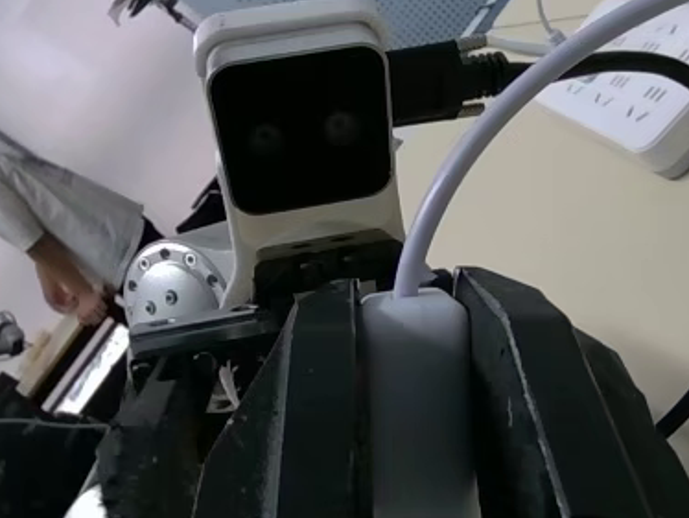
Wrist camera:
Operator: How much is the distance from the spot at pixel (632, 441) to the spot at pixel (188, 448)? [centimeters] Roughly is fine. Answer in JSON.
Robot: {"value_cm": 12}
Operator: How much is the distance from the spot at pixel (472, 303) to the spot at pixel (258, 229)? [centimeters] Roughly is fine. Answer in JSON.
Robot: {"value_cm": 10}
Operator: How much is the distance from the spot at pixel (619, 400) to the spot at pixel (509, 410)? [centimeters] Roughly is fine. Answer in JSON.
Robot: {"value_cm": 1}
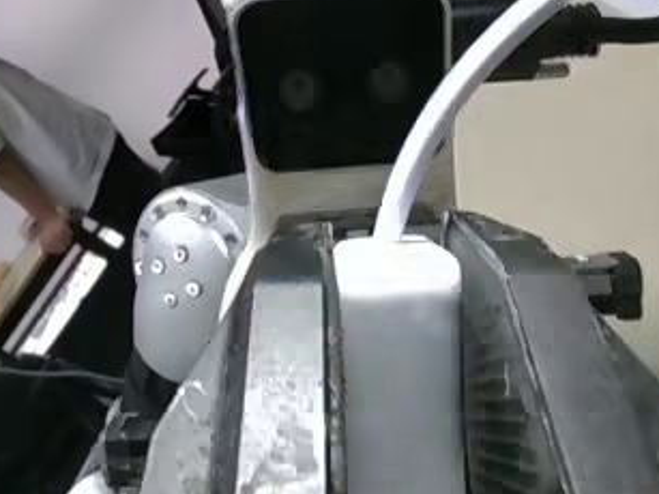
Operator: How much is the distance from the spot at pixel (404, 338) to the spot at pixel (237, 477)? [centimeters] Roughly is fine. Answer in JSON.
Robot: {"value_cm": 3}
Operator: How much is the distance from the switch at (393, 411) to the spot at pixel (535, 404)? [centimeters] Roughly is fine. Answer in JSON.
Robot: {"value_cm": 2}
Operator: How much is the distance from the spot at pixel (245, 11) to the spot at pixel (630, 361)? [centimeters] Roughly is fine. Answer in JSON.
Robot: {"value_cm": 10}
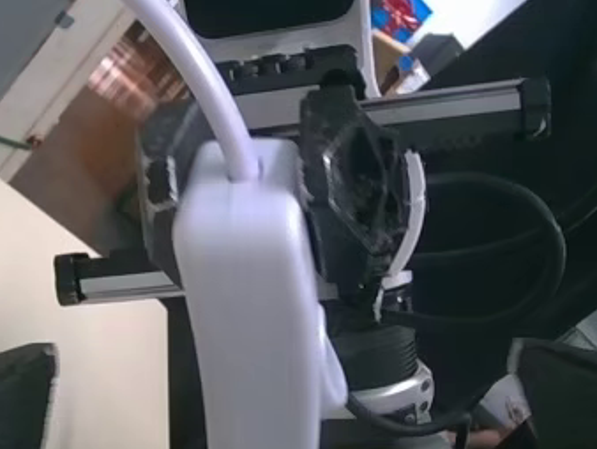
Operator: How much is the distance from the spot at pixel (297, 85) to the white oblong switch at (256, 352)? [centimeters] Roughly is fine. Answer in JSON.
Robot: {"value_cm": 8}
Operator: How much is the distance from the spot at pixel (143, 290) to the spot at pixel (348, 237)? [centimeters] Roughly is fine. Answer in JSON.
Robot: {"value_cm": 9}
Operator: How much is the distance from the spot at pixel (585, 405) to the spot at pixel (392, 375)? [centimeters] Roughly is fine. Answer in JSON.
Robot: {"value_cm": 22}
